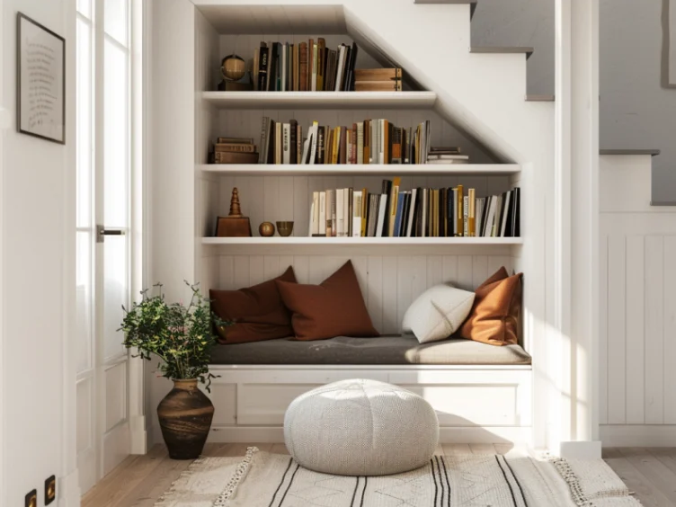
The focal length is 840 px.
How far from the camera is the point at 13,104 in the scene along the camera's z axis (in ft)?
7.79

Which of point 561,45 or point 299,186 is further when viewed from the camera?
point 299,186

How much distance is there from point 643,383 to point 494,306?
2.52 ft

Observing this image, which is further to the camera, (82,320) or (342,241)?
(342,241)

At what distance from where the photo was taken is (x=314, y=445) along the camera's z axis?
11.0ft

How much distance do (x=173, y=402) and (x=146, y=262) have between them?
66 cm

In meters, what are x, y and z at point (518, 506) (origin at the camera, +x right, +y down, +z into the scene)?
(0.64, 0.90, 2.97)

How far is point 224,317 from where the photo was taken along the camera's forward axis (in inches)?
164

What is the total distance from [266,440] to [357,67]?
2010 millimetres

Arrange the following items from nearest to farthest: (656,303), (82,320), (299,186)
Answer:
(82,320) → (656,303) → (299,186)

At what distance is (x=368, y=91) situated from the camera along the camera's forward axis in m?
4.15

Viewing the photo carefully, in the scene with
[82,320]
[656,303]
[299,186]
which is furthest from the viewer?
[299,186]

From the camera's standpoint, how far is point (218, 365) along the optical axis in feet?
13.0

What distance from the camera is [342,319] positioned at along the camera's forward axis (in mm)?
4254

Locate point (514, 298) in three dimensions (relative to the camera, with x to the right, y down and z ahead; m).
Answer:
(0.86, 0.22, 4.07)

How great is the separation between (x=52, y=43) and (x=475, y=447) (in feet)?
8.12

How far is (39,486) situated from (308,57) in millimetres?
2470

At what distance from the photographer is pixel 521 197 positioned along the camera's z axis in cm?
403

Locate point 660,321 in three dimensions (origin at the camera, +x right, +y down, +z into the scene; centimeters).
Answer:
(150, 32, 383)

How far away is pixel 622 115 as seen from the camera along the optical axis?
14.7ft

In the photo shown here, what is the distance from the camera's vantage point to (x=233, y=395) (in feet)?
13.1

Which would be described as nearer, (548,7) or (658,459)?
(658,459)

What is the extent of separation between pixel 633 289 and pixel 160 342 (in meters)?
2.14
